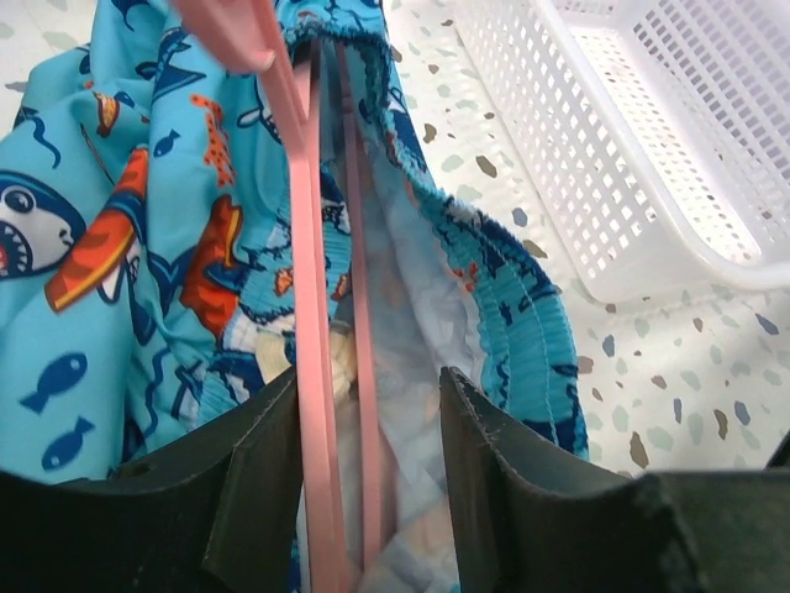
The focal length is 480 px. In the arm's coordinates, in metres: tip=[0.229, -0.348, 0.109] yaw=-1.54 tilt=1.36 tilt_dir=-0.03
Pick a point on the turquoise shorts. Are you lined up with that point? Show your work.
Turquoise shorts: at (148, 222)
Going straight down, the gripper lands at: (334, 439)
Error right in the picture: about -0.083 m
Error up in the picture: about 0.062 m
Picture right, in the arm's axes = (cos(yaw), sin(yaw)) = (cos(-1.54), sin(-1.54)) = (0.031, -1.000)
Picture up, in the arm's axes = (-sin(yaw), cos(yaw)) = (1.000, 0.031)
Move = error right * picture right + error up * picture up = -0.083 * (0.031, -1.000) + 0.062 * (1.000, 0.031) = (0.059, 0.085) m
Target = tip + move = (0.229, -0.348) + (0.059, 0.085) = (0.288, -0.263) m
Length of the move = sqrt(0.059^2 + 0.085^2) = 0.103 m
Lined up (within 0.02 m)? 0.103 >= 0.02, so no
